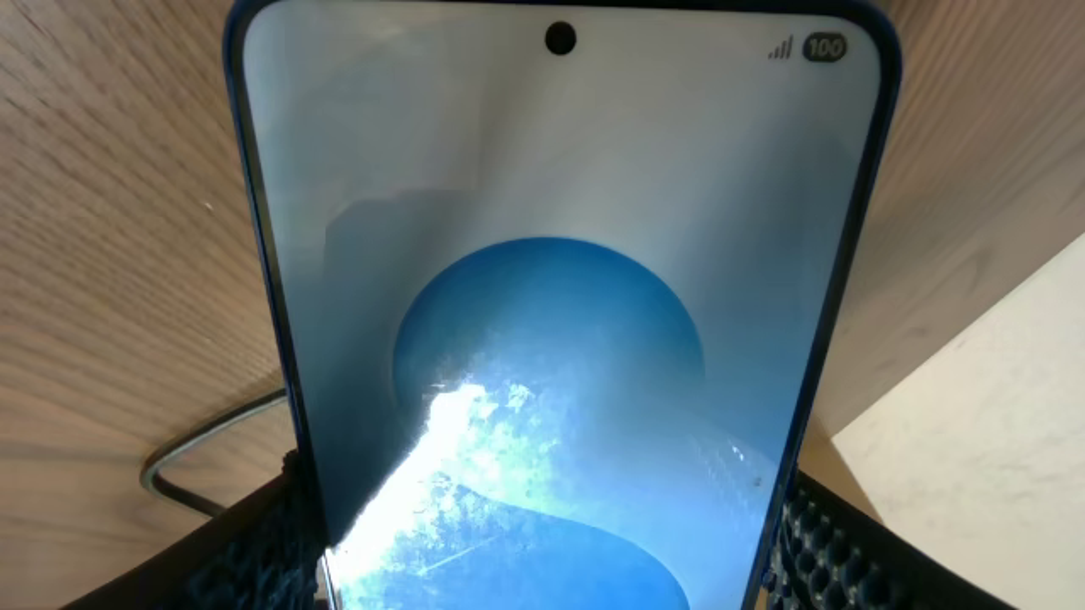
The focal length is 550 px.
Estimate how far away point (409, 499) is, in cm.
8.9
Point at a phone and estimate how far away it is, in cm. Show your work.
Pixel: (560, 178)
Opposite edges: (272, 305), (838, 305)
Size in the image = 838 − 272 = 566 px
Actual size ≈ 7.8 cm
Depth = focal length × actual size / size in the image = 550 × 7.8 / 566 = 7.6 cm
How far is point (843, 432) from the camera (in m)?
0.90
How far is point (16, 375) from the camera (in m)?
0.15
